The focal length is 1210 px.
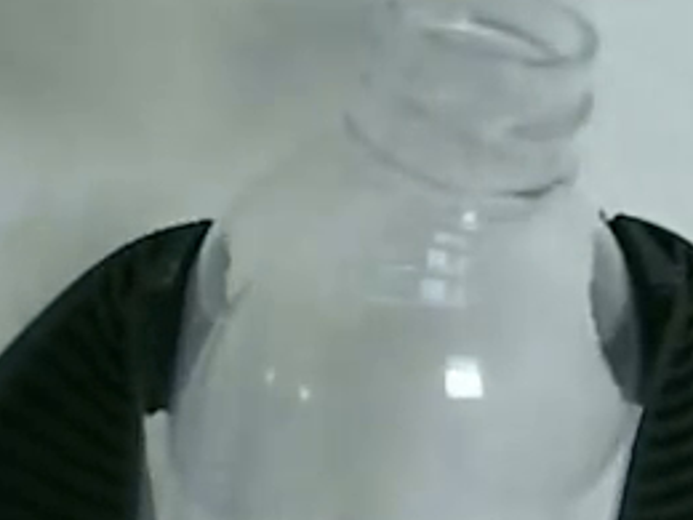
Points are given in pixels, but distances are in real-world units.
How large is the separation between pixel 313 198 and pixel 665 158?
0.04 metres

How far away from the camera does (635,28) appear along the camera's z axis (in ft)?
0.43

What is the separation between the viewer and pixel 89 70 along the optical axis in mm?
135

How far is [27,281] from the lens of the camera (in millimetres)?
151

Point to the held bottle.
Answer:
(417,425)

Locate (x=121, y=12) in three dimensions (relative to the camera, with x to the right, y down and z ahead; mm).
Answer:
(-25, -27, 132)

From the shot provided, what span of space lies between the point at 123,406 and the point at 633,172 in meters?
0.07

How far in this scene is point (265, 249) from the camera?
0.14 m

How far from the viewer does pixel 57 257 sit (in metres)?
0.15

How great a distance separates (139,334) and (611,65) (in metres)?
0.06

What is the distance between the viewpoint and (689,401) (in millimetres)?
105

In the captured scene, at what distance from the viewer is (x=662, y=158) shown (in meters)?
0.14

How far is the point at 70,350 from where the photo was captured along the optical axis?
0.11 meters

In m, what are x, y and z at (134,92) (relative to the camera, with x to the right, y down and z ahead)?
(-0.024, -0.019, 0.137)

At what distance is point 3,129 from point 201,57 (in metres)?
0.03
